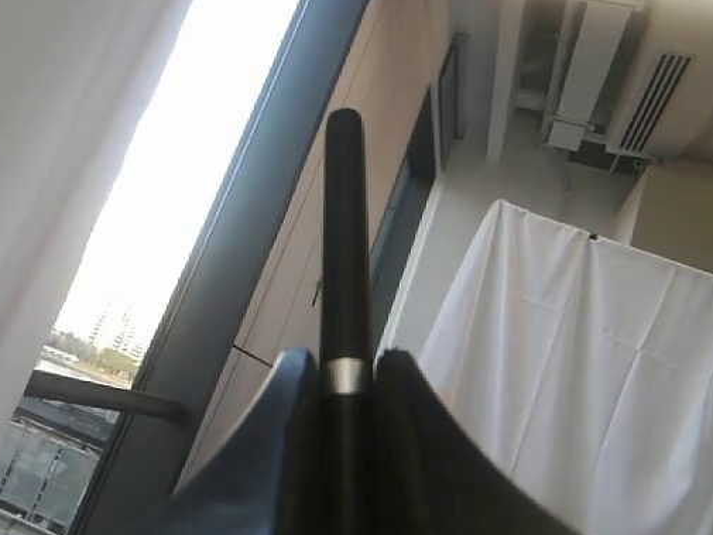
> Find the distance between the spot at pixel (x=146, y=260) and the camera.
190.7 cm
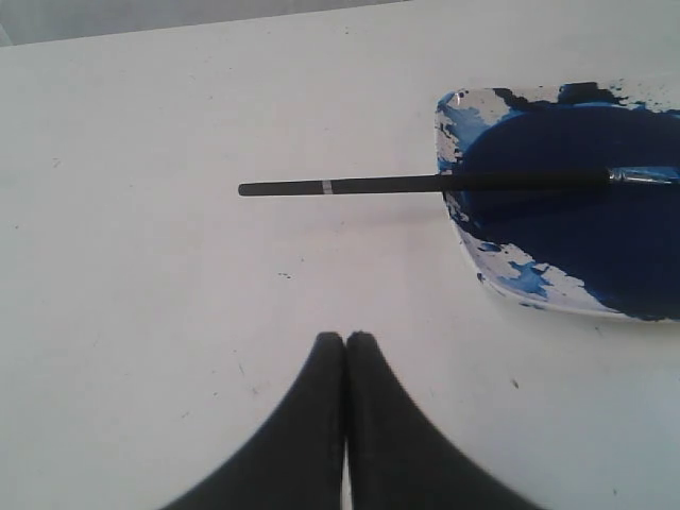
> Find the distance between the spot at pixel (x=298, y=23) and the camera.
65.4 cm
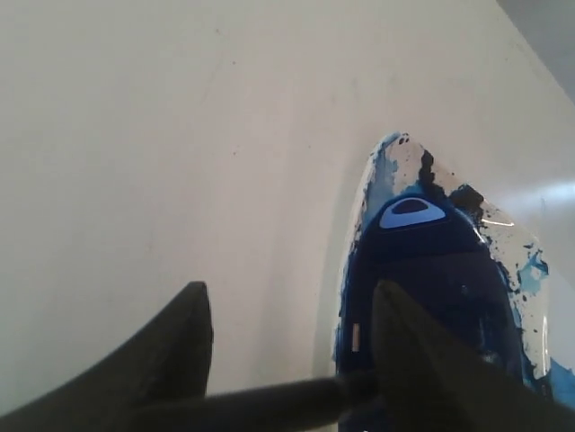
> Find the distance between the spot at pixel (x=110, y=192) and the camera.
16.8 cm
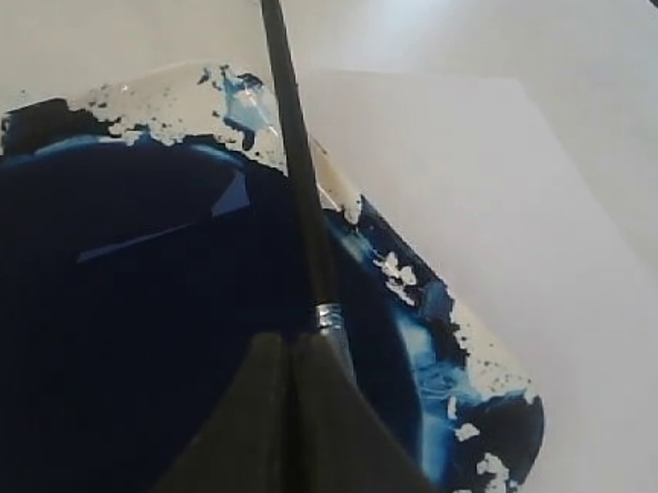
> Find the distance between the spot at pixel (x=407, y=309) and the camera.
33.2 cm
